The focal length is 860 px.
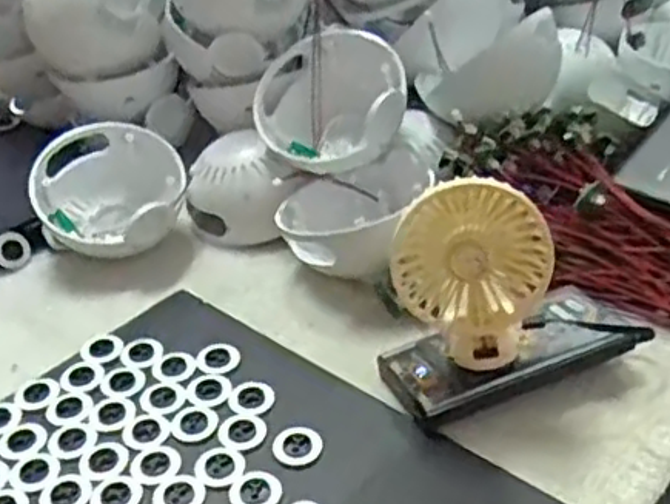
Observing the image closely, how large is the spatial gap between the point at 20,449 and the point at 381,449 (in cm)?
21.3

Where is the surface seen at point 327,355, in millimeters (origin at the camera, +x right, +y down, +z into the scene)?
(-5, 69, 568)

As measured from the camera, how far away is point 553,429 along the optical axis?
19.93 inches

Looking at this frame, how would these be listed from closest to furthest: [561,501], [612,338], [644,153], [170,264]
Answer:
[561,501]
[612,338]
[170,264]
[644,153]

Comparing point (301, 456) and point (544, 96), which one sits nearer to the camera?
point (301, 456)

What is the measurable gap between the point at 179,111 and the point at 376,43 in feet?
0.625

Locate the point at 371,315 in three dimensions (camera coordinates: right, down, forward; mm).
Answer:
(26, 44, 596)

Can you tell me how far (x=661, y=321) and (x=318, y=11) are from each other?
1.288 feet

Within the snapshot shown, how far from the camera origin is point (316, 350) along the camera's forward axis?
22.50 inches

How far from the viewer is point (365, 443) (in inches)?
19.56

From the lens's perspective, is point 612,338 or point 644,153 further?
point 644,153

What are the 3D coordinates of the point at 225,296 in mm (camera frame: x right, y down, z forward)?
(-80, 33, 625)

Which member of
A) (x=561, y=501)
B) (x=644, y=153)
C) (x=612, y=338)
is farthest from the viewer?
(x=644, y=153)

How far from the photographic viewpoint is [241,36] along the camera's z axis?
0.684 meters

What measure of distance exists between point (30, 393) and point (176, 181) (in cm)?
21.0

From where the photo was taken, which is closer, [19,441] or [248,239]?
[19,441]

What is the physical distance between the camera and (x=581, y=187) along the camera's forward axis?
2.104 feet

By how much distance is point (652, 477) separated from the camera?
1.571 ft

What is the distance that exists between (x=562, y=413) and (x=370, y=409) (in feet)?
0.382

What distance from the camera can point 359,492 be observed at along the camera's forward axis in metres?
0.467

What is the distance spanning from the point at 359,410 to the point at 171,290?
0.191 metres

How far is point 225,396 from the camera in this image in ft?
1.735

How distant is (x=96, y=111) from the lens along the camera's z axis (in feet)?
2.387
